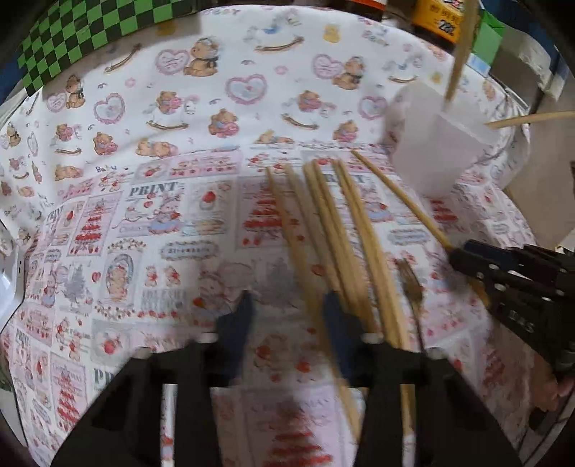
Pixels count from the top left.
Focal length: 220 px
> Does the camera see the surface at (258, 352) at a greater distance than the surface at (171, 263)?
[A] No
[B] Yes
A
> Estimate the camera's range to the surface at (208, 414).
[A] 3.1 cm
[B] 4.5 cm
B
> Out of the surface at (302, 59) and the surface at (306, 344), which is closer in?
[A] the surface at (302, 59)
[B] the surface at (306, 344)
B
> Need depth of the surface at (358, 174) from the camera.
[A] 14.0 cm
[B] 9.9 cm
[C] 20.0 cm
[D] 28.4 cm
C
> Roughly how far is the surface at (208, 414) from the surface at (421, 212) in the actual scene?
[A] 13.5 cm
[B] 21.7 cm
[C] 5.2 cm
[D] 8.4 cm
B
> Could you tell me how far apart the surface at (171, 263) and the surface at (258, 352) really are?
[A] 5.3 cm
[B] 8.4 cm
B
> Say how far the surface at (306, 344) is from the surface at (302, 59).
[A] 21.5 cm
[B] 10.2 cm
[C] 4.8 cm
A
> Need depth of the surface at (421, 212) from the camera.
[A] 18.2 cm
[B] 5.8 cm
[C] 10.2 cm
A
